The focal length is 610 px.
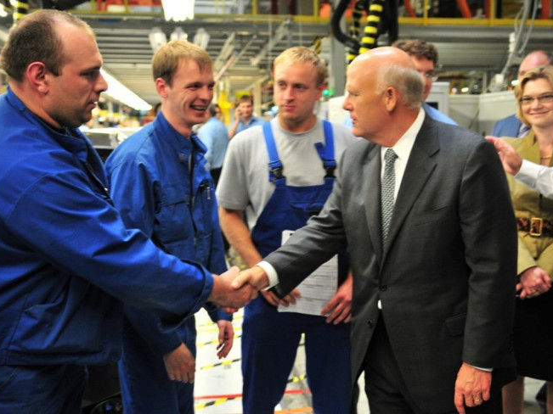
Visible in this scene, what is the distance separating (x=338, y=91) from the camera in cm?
903

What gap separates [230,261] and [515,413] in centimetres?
539

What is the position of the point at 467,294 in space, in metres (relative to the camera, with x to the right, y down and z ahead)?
(0.68, 0.31, 2.16)

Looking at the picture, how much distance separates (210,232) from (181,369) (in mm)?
636

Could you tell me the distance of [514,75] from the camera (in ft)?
31.0

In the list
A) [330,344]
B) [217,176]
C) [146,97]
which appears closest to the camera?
[330,344]

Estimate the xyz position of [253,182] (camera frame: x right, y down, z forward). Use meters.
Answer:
(-0.11, -0.12, 3.03)

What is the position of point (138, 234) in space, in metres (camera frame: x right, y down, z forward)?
(-0.45, 0.09, 2.00)

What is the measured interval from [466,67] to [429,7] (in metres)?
2.57

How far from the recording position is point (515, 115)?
395 centimetres

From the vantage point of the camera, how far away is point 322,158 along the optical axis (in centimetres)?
298

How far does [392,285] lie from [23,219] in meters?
1.25

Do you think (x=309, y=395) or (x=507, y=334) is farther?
(x=309, y=395)

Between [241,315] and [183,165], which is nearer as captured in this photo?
[183,165]

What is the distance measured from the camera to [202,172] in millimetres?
2738

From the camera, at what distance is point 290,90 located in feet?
9.66

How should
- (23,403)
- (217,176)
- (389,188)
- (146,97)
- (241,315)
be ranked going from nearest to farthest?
(23,403)
(389,188)
(241,315)
(217,176)
(146,97)

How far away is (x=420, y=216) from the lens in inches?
82.9

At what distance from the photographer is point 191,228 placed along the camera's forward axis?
2.58 meters

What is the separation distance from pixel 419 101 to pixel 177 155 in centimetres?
104

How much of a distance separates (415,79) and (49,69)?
4.10 ft

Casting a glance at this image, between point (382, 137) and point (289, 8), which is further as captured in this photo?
point (289, 8)

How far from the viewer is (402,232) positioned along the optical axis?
2.14 meters
